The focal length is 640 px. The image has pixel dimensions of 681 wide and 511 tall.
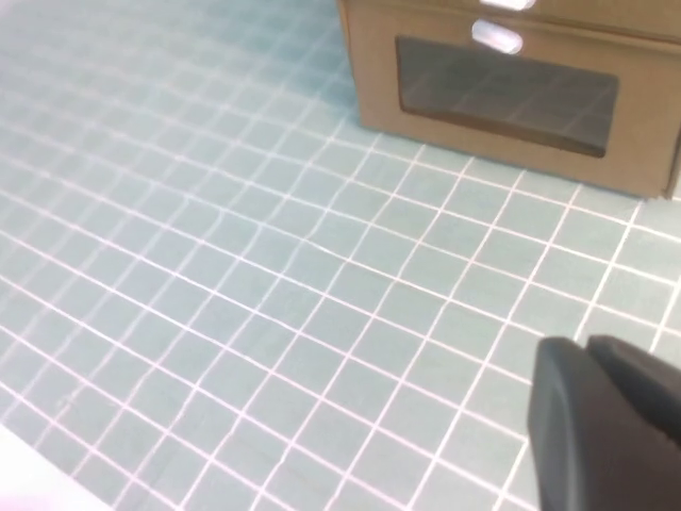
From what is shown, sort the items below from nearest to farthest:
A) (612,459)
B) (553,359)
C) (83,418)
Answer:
1. (612,459)
2. (553,359)
3. (83,418)

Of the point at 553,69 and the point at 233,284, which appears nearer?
the point at 553,69

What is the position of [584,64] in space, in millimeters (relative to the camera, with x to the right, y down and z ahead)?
(177, -140, 456)

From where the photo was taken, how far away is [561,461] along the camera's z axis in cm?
6.0

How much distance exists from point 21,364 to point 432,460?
368mm

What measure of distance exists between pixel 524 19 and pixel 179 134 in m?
0.400

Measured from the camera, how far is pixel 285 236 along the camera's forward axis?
58.9 cm

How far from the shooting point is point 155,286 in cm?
59.0

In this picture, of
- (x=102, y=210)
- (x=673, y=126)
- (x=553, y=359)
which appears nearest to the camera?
(x=553, y=359)

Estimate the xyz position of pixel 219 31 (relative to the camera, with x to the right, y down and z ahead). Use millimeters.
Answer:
(-141, -291, 812)

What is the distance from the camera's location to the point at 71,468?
0.498m

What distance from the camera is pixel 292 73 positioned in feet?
2.390

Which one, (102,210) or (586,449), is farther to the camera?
(102,210)

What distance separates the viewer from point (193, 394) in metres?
0.513

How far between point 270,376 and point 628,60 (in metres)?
0.341

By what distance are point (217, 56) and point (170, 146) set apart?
14.9cm

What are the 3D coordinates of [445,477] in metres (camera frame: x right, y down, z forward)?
(0.075, 0.143, 0.430)

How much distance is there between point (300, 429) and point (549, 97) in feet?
1.031

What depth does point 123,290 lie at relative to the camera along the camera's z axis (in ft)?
1.954

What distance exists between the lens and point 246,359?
1.708ft

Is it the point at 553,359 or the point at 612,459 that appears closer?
the point at 612,459

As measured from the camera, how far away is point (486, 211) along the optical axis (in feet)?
1.811

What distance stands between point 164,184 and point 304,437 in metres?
0.328
